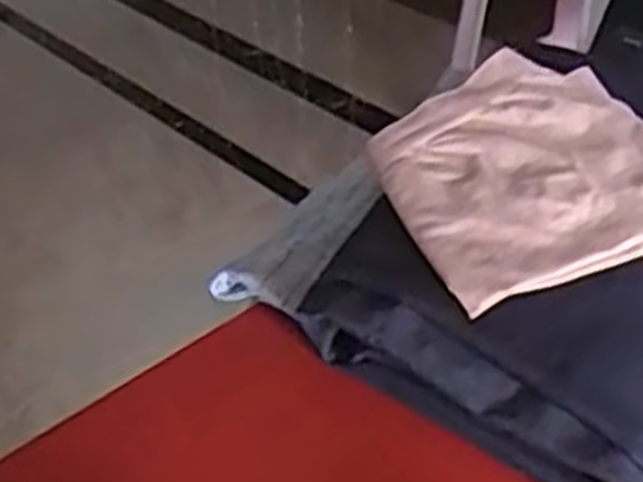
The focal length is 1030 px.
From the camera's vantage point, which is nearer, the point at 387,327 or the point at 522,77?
the point at 387,327

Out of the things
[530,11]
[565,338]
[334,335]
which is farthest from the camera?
[530,11]

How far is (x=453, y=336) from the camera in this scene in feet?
1.801

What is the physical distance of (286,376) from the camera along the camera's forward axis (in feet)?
1.941

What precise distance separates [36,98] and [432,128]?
5.047 feet

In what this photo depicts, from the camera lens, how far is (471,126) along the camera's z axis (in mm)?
628

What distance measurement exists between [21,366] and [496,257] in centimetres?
97.4

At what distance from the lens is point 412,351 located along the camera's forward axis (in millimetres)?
551

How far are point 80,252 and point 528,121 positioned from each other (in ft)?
3.663

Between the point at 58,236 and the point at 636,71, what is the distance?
1187 millimetres

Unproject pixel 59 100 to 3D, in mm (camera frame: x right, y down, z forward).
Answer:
(-511, -273, 1986)

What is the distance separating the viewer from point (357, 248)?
23.90 inches

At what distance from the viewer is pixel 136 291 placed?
4.943 ft

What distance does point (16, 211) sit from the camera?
1808 mm

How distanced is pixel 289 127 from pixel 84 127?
48.4 centimetres

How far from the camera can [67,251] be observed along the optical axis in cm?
162.8

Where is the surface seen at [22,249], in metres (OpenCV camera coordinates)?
(-0.495, 0.015, 1.683)

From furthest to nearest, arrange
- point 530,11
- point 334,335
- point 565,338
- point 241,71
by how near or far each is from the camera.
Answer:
point 241,71
point 530,11
point 334,335
point 565,338

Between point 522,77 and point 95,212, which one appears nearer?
point 522,77

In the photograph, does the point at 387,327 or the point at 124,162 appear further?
the point at 124,162

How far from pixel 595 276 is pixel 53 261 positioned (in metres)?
1.211

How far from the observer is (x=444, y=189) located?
0.597 m

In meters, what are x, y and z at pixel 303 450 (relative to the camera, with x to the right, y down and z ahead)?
(-0.010, 0.113, 0.550)
